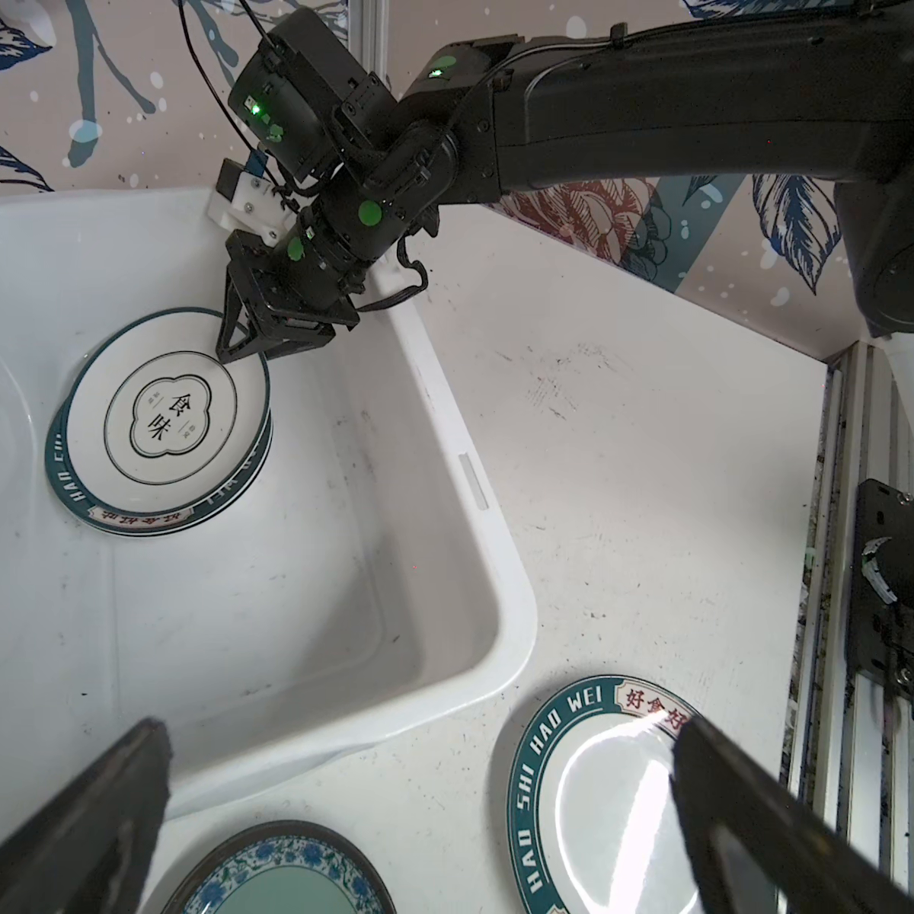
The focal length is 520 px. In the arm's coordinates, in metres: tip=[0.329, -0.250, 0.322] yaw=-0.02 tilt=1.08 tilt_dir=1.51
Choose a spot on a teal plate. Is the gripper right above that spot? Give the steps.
Teal plate: at (288, 867)
Spot straight below the gripper: (378, 808)
Error right in the picture ≈ -0.055 m
Error up in the picture ≈ -0.028 m
Picture right, in the arm's axes = (cos(yaw), sin(yaw)) = (cos(-0.02), sin(-0.02)) = (1.000, -0.020)
Picture up, in the arm's axes = (-sin(yaw), cos(yaw)) = (0.020, 1.000)
Move = error right * picture right + error up * picture up = -0.055 * (1.000, -0.020) + (-0.028) * (0.020, 1.000) = (-0.056, -0.027) m
Target = tip + move = (0.329, -0.250) + (-0.056, -0.027) = (0.273, -0.277) m
Distance to move = sqrt((-0.056)^2 + (-0.027)^2) = 0.062 m
Lined up (within 0.02 m)? 0.062 >= 0.02, so no
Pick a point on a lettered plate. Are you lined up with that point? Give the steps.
Lettered plate: at (598, 851)
Spot straight below the gripper: (378, 808)
Error right in the picture ≈ 0.148 m
Error up in the picture ≈ -0.023 m
Picture right, in the arm's axes = (cos(yaw), sin(yaw)) = (cos(-0.02), sin(-0.02)) = (1.000, -0.020)
Picture up, in the arm's axes = (-sin(yaw), cos(yaw)) = (0.020, 1.000)
Move = error right * picture right + error up * picture up = 0.148 * (1.000, -0.020) + (-0.023) * (0.020, 1.000) = (0.148, -0.026) m
Target = tip + move = (0.329, -0.250) + (0.148, -0.026) = (0.477, -0.276) m
Distance to move = sqrt(0.148^2 + (-0.026)^2) = 0.150 m
Lined up (within 0.02 m)? 0.150 >= 0.02, so no
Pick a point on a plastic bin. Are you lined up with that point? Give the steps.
Plastic bin: at (303, 626)
Spot straight below the gripper: (378, 808)
Error right in the picture ≈ -0.062 m
Error up in the picture ≈ 0.111 m
Picture right, in the arm's axes = (cos(yaw), sin(yaw)) = (cos(-0.02), sin(-0.02)) = (1.000, -0.020)
Picture up, in the arm's axes = (-sin(yaw), cos(yaw)) = (0.020, 1.000)
Move = error right * picture right + error up * picture up = -0.062 * (1.000, -0.020) + 0.111 * (0.020, 1.000) = (-0.060, 0.112) m
Target = tip + move = (0.329, -0.250) + (-0.060, 0.112) = (0.269, -0.138) m
Distance to move = sqrt((-0.060)^2 + 0.112^2) = 0.127 m
Lined up (within 0.02 m)? 0.127 >= 0.02, so no
